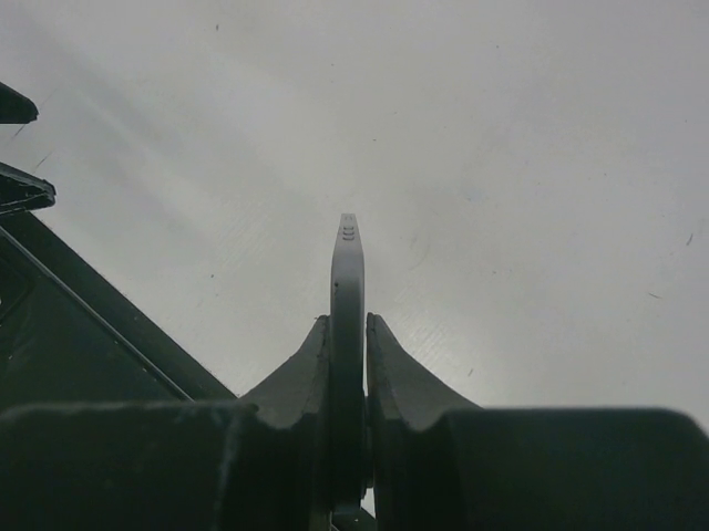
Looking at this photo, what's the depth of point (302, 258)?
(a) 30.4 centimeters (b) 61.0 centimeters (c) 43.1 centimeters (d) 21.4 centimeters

(c) 43.1 centimeters

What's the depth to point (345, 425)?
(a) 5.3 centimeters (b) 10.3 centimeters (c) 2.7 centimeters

(b) 10.3 centimeters

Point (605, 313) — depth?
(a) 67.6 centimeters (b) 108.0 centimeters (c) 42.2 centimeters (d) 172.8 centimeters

(c) 42.2 centimeters

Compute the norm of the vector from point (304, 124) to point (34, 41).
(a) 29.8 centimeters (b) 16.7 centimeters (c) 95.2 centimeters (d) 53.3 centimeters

(a) 29.8 centimeters

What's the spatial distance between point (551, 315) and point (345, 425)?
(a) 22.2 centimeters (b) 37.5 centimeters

(b) 37.5 centimeters

